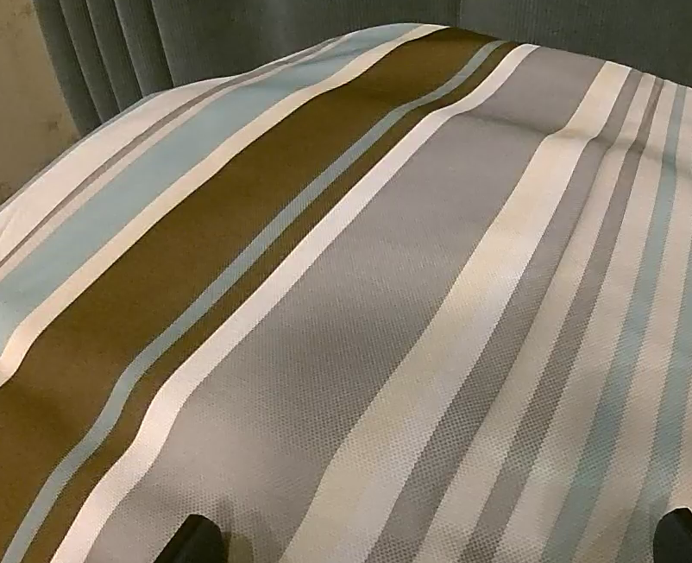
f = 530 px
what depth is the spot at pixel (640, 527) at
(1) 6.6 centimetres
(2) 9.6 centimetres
2
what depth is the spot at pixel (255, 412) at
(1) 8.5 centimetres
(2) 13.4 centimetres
2
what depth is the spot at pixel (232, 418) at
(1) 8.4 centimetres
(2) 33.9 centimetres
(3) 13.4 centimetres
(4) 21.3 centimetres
3
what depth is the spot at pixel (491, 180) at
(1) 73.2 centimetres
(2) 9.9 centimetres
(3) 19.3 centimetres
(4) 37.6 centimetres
3
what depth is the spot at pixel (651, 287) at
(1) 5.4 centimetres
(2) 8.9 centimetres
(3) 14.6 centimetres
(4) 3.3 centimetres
3
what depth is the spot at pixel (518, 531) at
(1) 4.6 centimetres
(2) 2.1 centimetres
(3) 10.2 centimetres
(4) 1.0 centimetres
3
